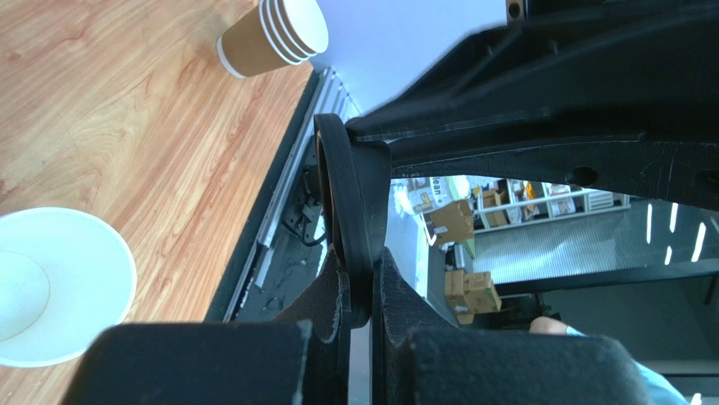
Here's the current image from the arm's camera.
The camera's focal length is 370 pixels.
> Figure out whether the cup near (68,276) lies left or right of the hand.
left
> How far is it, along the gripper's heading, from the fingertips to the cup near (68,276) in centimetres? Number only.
4
